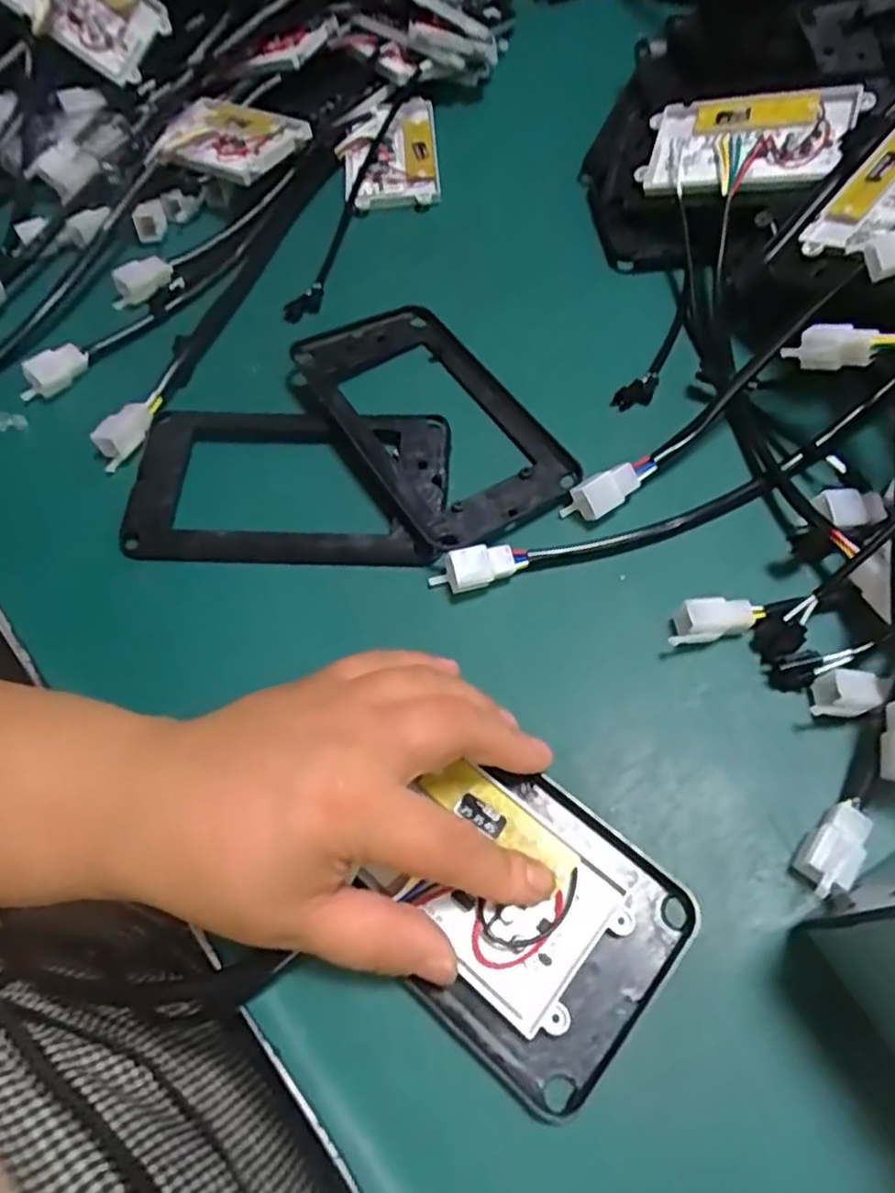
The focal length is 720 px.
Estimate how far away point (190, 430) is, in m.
0.35
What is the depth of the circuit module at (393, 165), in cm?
46.7
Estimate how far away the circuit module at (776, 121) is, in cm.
40.6
